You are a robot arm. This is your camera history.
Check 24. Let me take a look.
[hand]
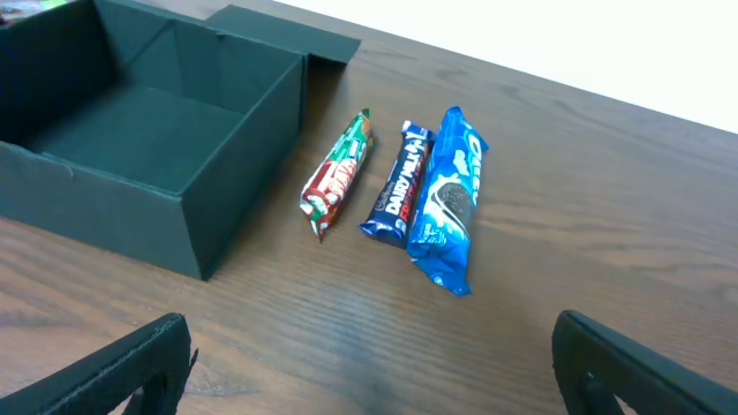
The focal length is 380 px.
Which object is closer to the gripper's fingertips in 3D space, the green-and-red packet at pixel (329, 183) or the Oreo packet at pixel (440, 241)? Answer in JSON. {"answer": "Oreo packet"}
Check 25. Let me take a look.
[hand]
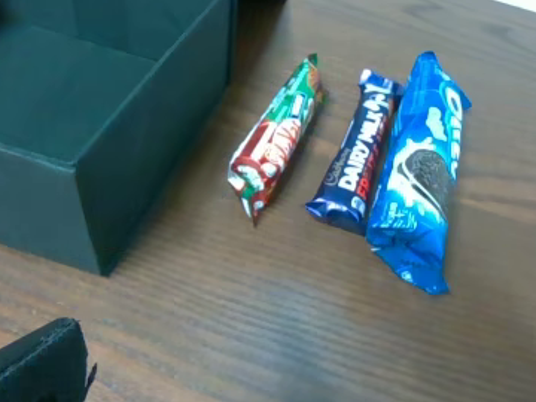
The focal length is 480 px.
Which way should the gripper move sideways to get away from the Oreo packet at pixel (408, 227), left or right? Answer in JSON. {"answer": "left"}
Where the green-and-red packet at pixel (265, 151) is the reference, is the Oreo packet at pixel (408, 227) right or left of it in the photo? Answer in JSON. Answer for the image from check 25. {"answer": "right"}
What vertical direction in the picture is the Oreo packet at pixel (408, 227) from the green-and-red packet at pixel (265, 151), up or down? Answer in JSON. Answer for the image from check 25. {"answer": "down"}
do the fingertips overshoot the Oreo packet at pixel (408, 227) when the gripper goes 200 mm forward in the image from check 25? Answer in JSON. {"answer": true}
